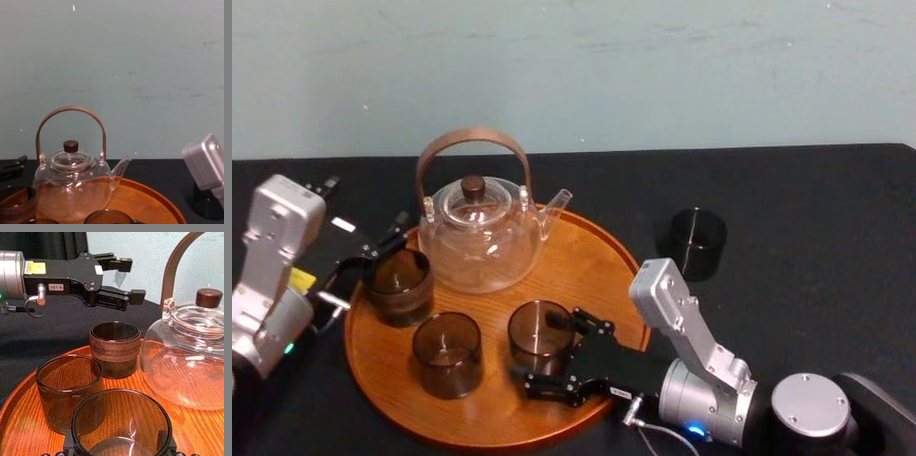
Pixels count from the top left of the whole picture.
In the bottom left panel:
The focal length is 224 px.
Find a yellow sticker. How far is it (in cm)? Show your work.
Pixel: (37, 268)
Endpoints: (25, 267), (45, 267)
Apparent span = 45 - 25 = 20 px
Physical span ~ 2.4 cm
Distance from the camera = focal length * physical span / apparent span = 224 * 2.4 / 20 = 26.9 cm
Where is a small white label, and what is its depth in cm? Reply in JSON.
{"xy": [57, 287], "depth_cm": 28.0}
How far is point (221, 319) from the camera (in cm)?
23.7
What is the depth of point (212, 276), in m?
0.456
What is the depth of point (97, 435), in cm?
19.2
